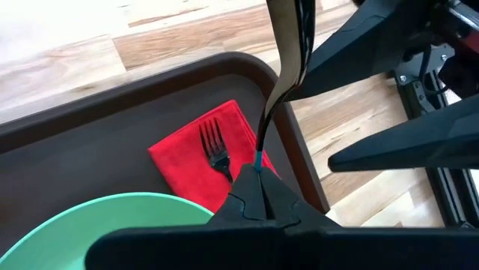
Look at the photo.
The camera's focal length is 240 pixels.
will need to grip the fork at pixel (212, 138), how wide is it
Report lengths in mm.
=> about 25 mm
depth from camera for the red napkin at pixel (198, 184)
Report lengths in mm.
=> about 278 mm
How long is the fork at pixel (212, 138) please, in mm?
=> about 63 mm
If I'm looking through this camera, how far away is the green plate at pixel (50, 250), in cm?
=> about 21.4 cm
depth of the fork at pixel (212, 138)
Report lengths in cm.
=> about 28.2 cm
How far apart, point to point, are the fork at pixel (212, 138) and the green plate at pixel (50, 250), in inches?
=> about 7.2 in
